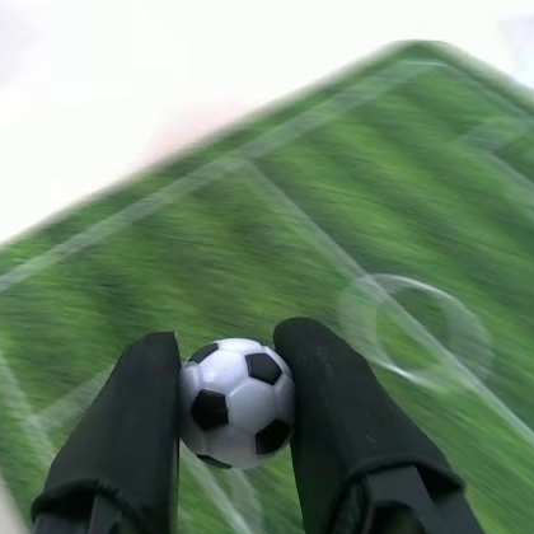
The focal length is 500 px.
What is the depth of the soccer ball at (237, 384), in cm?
8.5
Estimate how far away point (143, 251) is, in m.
0.165
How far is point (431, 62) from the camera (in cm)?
21.4
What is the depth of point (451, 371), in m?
0.142
